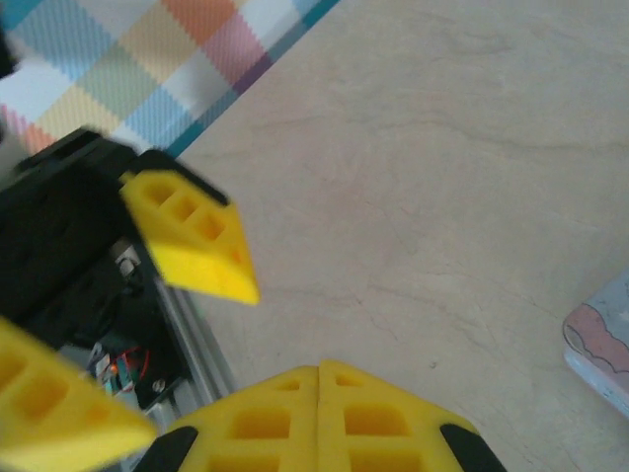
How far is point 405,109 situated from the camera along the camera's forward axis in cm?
46.3

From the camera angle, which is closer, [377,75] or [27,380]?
[27,380]

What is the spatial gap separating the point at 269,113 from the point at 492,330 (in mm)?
431

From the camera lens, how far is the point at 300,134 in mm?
528

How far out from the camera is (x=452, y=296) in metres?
0.339

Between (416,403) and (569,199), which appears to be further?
(569,199)

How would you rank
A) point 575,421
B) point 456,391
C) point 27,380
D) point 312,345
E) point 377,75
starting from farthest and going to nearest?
1. point 377,75
2. point 312,345
3. point 456,391
4. point 575,421
5. point 27,380

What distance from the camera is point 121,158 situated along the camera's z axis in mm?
149

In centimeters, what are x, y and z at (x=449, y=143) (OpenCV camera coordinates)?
(14.3, -9.8, 41.2)

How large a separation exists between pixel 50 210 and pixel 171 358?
13.48 inches

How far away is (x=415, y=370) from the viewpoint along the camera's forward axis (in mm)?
325

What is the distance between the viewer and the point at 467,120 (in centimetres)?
41.5

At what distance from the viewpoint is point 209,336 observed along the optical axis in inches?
17.27

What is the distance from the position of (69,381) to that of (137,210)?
6.5 centimetres

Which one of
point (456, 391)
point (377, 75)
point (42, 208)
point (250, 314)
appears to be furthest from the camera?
point (377, 75)

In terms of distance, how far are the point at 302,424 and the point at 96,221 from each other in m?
0.134

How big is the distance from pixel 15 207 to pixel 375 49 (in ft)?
1.688

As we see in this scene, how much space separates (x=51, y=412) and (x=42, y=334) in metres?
0.062

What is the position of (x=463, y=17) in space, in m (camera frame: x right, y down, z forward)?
(0.188, -0.276, 0.489)

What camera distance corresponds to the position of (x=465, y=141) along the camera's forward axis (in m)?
0.404

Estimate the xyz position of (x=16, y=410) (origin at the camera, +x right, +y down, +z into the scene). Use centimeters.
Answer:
(-7.6, 4.4, 9.7)

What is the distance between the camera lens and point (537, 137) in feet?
1.213

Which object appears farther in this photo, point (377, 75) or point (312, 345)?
point (377, 75)
